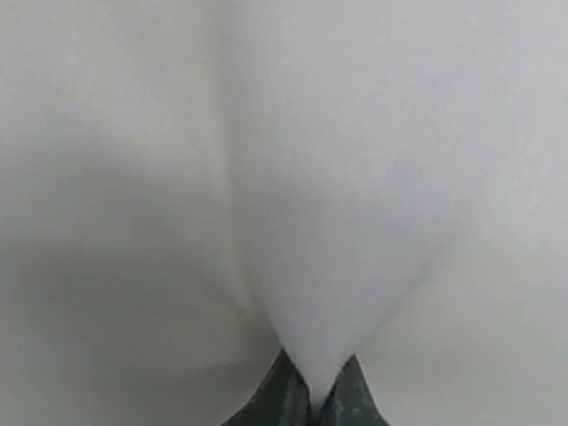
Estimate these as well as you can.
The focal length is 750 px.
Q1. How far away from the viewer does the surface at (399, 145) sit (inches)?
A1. 7.2 inches

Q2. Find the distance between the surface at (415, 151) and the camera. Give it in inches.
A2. 7.2 inches

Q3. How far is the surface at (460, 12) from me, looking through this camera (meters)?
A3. 0.190 meters

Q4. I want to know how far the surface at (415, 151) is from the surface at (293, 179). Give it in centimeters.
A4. 3.2 centimeters

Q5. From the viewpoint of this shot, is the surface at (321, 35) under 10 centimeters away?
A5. no

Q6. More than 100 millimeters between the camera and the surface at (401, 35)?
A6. yes

